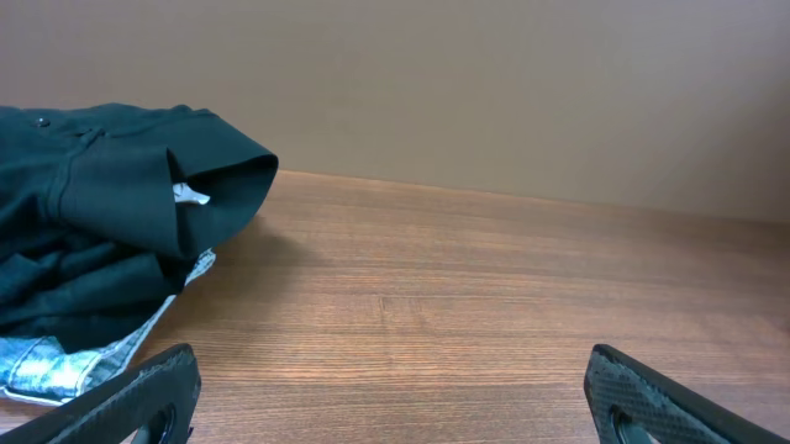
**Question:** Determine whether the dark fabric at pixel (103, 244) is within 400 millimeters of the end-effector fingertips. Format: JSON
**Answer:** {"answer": true}

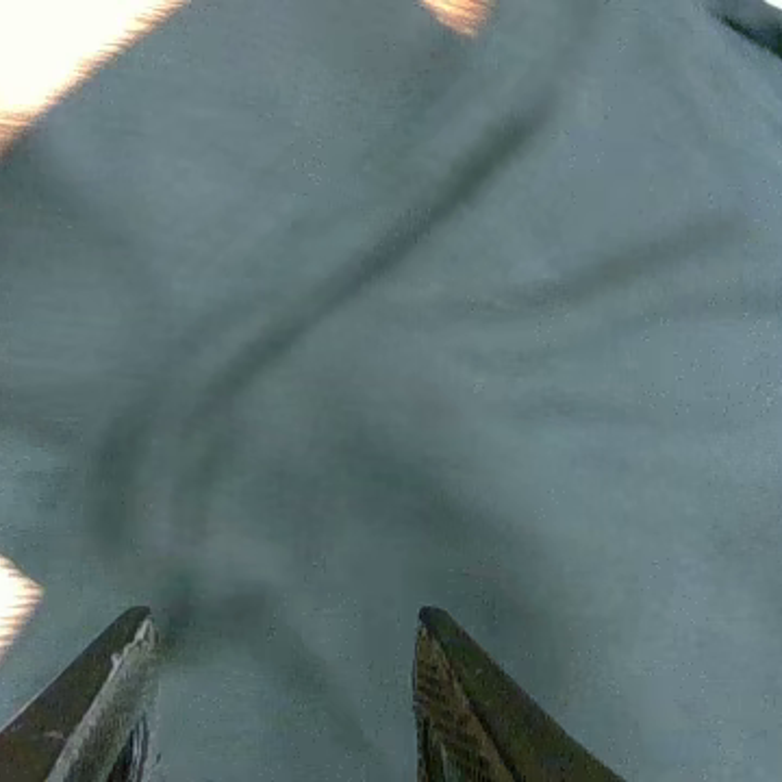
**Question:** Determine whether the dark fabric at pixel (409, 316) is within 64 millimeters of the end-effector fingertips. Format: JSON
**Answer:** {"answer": false}

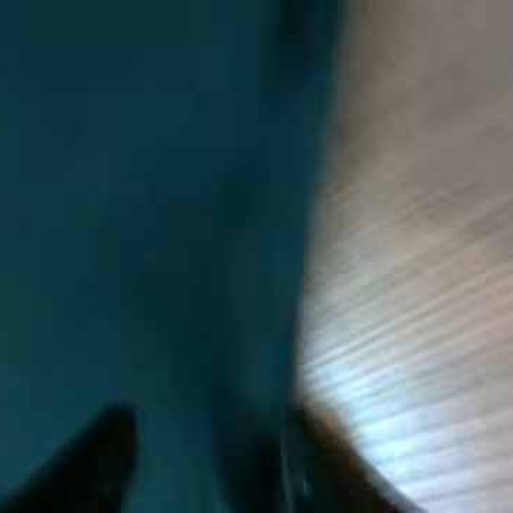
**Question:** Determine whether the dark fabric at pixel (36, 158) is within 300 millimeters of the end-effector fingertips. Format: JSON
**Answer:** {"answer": true}

